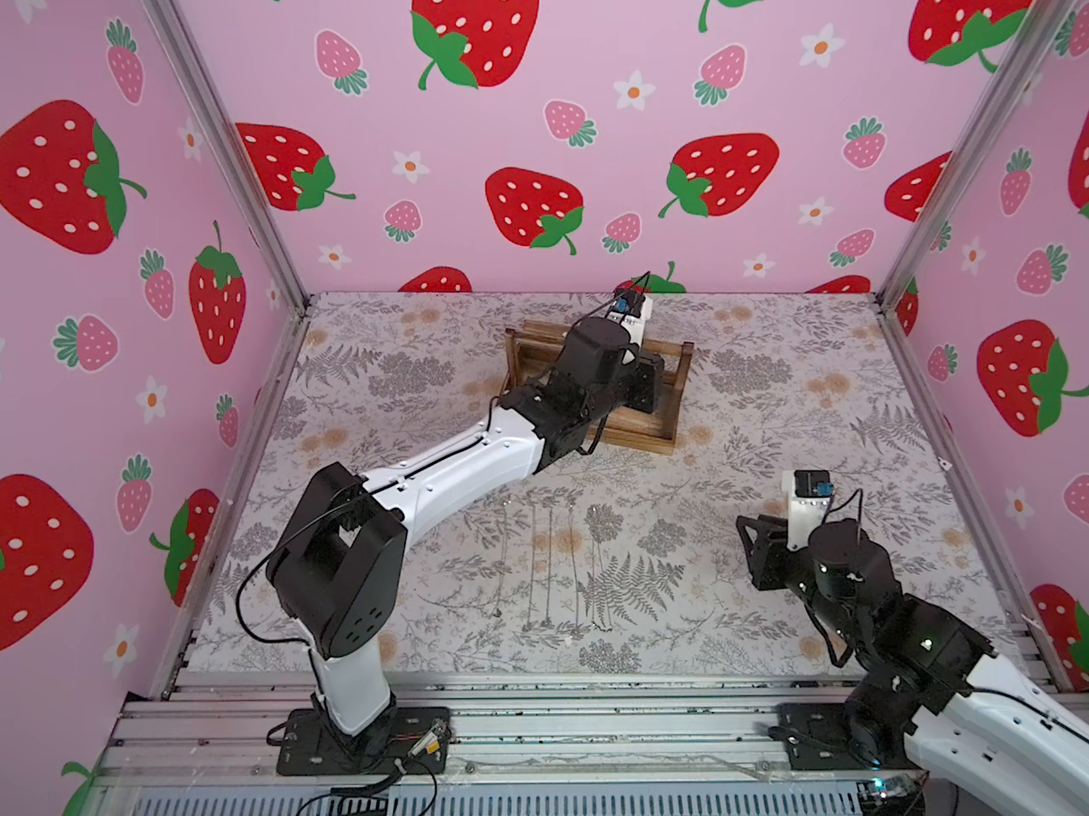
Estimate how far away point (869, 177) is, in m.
1.067
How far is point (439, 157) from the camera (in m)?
1.046
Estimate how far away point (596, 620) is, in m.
0.847
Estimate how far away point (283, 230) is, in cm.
113.9
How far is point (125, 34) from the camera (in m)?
0.789
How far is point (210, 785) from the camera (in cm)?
72.9
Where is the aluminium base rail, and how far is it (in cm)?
(532, 750), 75.4 cm
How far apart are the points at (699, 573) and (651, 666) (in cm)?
14.6
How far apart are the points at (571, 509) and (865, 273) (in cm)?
77.0
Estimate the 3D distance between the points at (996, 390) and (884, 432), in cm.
17.1
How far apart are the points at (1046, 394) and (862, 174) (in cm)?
44.5
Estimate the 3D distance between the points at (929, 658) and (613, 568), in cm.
42.4
